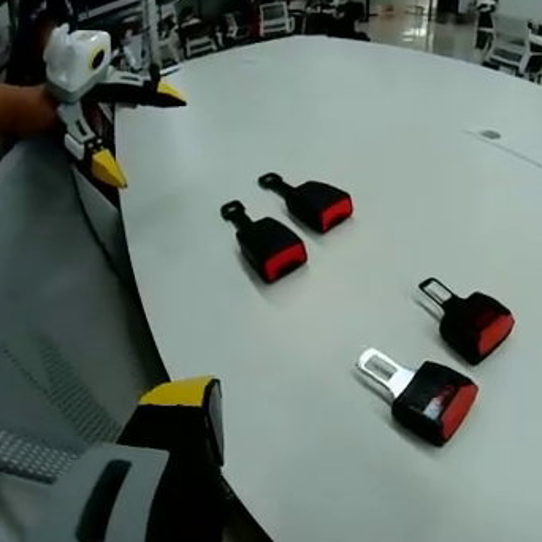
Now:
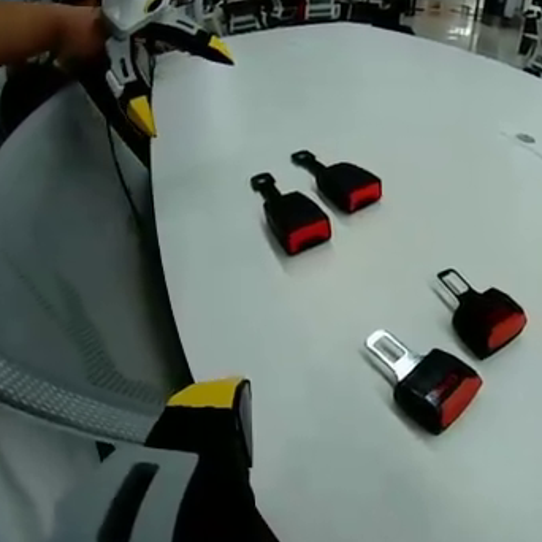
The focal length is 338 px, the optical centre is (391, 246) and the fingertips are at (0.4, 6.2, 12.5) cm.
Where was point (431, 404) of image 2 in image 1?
[430, 418]
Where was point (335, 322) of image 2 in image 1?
[322, 344]
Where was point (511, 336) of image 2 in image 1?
[500, 339]
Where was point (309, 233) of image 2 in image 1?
[285, 259]
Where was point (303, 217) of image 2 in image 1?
[277, 243]
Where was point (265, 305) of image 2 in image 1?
[250, 335]
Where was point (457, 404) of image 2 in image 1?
[456, 415]
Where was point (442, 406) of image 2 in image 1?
[442, 418]
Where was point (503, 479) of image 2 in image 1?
[513, 482]
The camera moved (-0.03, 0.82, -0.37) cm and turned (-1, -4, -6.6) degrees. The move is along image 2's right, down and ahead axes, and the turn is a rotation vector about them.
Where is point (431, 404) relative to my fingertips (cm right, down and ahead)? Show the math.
Match in image 1: (430, 418)
Lens distortion: too large to triangulate
Depth by eye ≈ 20.8 cm
Right of the camera ≈ 2.6 cm
Down from the camera ≈ 10.6 cm
From the fingertips = (right, down, depth) - fingertips = (2.6, 10.6, 20.8) - (0.4, 6.2, 12.5) = (2.2, 4.4, 8.3) cm
If I closed now, would that point be between the fingertips? no
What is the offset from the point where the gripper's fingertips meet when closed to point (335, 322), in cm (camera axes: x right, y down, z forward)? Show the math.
Match in image 1: (322, 344)
Lens distortion: small
Corrected for the turn = (322, 344) rotated by (1, 4, 6.6) degrees = (336, 329)
Disparity in y = 329 - 322 = 7 px, too small to triangulate
Depth by eye ≈ 28.3 cm
Right of the camera ≈ -4.9 cm
Down from the camera ≈ 6.6 cm
From the fingertips = (right, down, depth) - fingertips = (-4.9, 6.6, 28.3) - (0.4, 6.2, 12.5) = (-5.3, 0.4, 15.8) cm
If I closed now, would that point be between the fingertips? no
